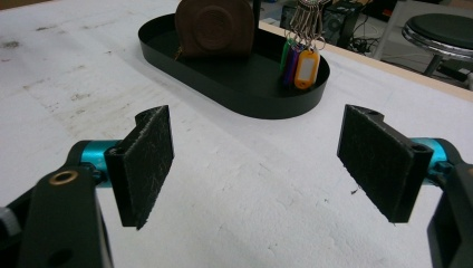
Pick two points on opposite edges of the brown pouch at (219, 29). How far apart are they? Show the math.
True span ~ 10.6 cm
Opposite edges: (176, 29), (253, 29)
Span in pixels = 253 - 176 = 77 px
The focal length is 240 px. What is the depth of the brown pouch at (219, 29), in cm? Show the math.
Distance = focal length * true span / span in pixels = 240 * 10.6 / 77 = 33.0 cm
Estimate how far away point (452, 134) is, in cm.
26.3
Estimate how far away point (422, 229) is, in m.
0.18
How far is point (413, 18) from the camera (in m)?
0.89
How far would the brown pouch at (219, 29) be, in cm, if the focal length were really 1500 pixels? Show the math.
Distance = focal length * true span / span in pixels = 1500 * 10.6 / 77 = 206.5 cm
